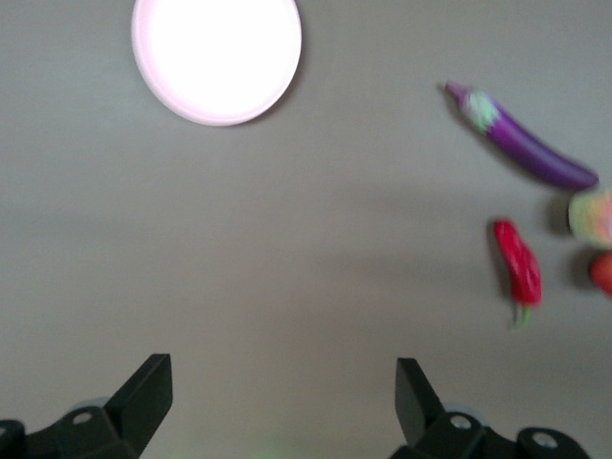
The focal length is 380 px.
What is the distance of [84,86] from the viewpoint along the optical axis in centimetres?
48.5

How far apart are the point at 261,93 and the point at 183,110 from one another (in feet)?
0.325

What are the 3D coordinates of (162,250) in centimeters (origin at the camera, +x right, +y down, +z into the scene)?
(-20.0, 2.9, 53.4)

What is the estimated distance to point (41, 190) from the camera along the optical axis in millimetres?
512

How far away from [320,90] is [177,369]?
452mm

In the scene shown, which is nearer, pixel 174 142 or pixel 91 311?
pixel 174 142

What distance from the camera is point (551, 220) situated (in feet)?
1.775

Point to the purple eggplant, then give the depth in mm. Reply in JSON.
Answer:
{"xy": [526, 147], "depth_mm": 477}

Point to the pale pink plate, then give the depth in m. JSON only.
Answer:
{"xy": [216, 54], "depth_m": 0.474}

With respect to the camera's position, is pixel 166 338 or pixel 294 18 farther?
pixel 166 338

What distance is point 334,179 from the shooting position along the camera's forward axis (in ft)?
1.700

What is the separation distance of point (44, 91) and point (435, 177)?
1.711 feet

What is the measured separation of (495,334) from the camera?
1.889ft

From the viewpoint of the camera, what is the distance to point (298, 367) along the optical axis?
0.578 meters

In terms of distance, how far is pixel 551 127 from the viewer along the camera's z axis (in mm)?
512

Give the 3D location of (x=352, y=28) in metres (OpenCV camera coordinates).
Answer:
(0.059, -0.252, 0.478)

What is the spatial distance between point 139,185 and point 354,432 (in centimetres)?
50.1

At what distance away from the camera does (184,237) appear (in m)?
0.530

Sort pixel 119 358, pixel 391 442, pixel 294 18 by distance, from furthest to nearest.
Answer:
pixel 391 442 > pixel 119 358 > pixel 294 18
